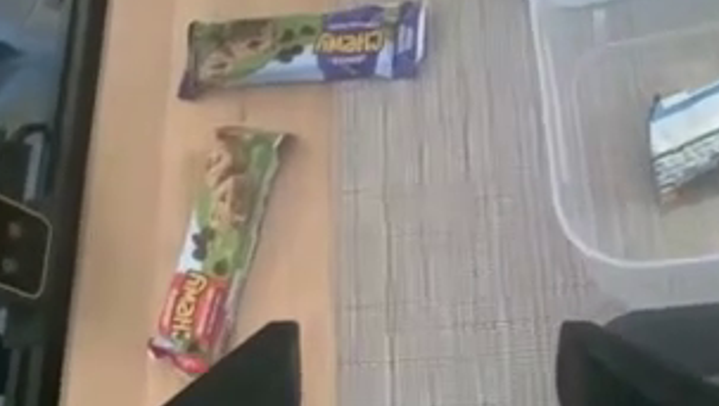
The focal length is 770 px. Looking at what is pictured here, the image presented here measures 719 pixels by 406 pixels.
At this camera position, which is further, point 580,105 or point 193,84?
point 193,84

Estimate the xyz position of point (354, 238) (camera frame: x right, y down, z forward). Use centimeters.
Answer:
(-0.2, 1.6, 33.8)

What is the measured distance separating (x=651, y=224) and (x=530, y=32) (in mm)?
107

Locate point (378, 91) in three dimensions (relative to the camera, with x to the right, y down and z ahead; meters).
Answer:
(0.009, -0.052, 0.363)

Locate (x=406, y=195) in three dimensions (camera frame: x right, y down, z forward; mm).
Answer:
(21, -3, 338)

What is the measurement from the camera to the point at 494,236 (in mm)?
318

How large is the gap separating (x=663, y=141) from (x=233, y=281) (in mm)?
187

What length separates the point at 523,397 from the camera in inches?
11.41

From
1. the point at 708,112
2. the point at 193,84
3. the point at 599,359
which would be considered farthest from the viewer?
the point at 193,84

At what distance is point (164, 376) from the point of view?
0.34m

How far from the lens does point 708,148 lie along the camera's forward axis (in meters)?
0.28

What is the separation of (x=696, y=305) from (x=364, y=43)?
20.2 cm

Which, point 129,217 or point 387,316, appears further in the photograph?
point 129,217

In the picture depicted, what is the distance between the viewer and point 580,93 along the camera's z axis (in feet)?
1.08

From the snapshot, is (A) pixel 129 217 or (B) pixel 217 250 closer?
(B) pixel 217 250

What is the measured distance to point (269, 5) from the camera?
0.41m

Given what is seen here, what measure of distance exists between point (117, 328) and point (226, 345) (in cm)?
5.9

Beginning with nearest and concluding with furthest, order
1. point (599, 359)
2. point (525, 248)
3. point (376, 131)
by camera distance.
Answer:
point (599, 359) < point (525, 248) < point (376, 131)

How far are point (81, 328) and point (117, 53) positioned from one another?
15.7 cm

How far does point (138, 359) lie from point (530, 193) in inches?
7.49

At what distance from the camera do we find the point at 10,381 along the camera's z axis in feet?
1.18

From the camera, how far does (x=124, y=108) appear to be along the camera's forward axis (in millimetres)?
413

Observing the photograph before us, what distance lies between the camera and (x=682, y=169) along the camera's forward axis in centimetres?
28.3
